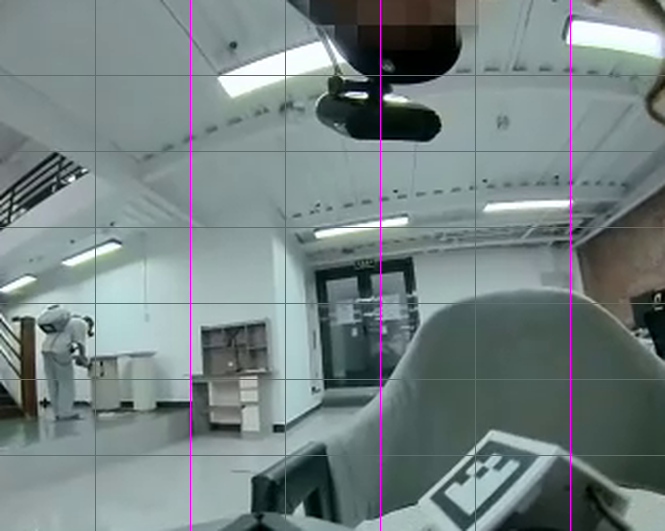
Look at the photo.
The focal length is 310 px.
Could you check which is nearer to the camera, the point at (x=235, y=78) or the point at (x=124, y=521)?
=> The point at (x=124, y=521) is nearer.
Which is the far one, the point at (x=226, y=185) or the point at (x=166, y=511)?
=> the point at (x=226, y=185)
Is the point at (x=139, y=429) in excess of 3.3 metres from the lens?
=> No
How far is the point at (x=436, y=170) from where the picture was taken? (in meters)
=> Roughly 3.94 metres.
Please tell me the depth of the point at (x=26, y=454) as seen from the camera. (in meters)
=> The point at (x=26, y=454) sits about 1.16 metres away.
